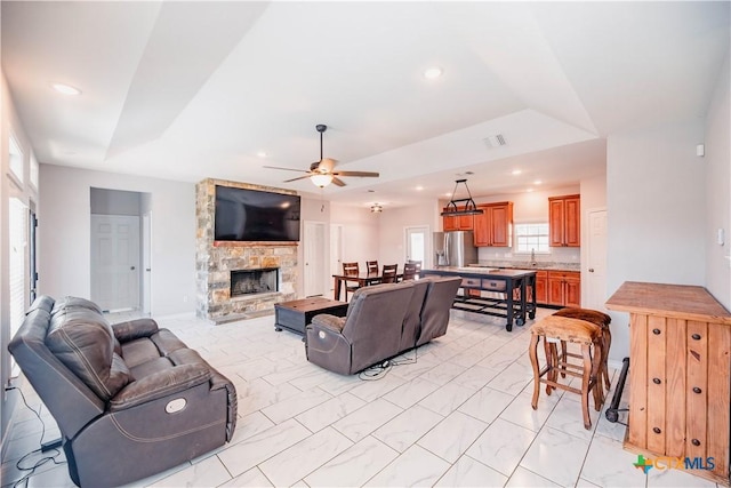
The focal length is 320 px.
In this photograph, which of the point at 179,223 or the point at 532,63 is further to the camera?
the point at 179,223

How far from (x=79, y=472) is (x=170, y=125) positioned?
10.8 ft

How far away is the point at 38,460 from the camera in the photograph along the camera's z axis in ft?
6.78

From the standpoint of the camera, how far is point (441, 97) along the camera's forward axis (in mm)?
3127

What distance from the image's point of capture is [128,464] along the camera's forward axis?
1786 mm

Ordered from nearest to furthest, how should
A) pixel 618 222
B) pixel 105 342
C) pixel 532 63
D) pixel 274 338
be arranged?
1. pixel 105 342
2. pixel 532 63
3. pixel 618 222
4. pixel 274 338

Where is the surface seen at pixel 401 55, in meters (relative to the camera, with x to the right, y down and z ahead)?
(0.27, -1.40, 2.38)

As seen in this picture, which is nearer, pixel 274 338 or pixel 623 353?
pixel 623 353

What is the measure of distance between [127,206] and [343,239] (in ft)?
16.9

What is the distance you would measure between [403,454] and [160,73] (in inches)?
124

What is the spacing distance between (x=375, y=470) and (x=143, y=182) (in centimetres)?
602

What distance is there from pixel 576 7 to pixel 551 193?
6002mm

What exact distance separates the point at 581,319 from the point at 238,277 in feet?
19.4

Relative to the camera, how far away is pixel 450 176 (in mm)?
5324

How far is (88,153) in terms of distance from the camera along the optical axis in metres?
4.28

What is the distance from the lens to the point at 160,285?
5840 mm

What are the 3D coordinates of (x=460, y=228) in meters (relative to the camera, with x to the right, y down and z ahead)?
(2.40, -0.40, 8.02)

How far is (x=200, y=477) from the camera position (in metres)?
1.88

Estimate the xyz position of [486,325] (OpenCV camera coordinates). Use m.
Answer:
(1.95, 1.32, 5.18)

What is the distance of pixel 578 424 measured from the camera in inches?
93.4

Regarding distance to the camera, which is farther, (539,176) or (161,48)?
(539,176)

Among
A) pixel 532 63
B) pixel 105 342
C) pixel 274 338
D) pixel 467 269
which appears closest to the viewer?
pixel 105 342

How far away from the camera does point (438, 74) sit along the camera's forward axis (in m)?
2.67
